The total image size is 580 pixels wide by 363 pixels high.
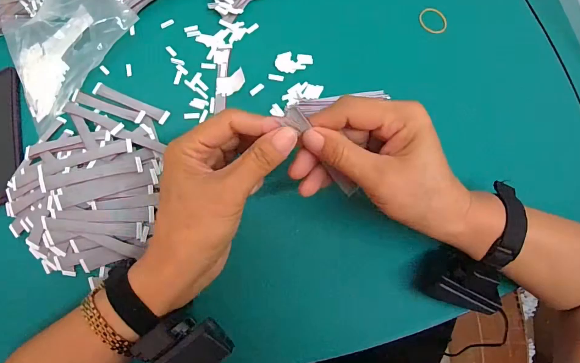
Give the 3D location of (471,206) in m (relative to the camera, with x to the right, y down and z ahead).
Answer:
(0.126, 0.021, 0.237)

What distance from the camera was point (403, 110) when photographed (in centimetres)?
22.1

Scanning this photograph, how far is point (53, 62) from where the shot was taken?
32.7 cm

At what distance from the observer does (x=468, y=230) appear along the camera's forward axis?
235 mm

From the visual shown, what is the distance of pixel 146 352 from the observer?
209 mm

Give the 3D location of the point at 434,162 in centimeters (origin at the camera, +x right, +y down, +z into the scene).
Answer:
(9.1, -1.0, 22.4)

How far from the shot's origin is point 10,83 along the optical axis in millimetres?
327

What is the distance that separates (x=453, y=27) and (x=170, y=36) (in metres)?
0.31

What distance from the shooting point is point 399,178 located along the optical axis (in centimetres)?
22.4

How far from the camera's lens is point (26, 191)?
0.28m

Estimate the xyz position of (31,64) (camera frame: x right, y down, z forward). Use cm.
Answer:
(-27.6, -11.9, 31.8)

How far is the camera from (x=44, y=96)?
32.1 cm

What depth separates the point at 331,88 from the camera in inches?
13.24
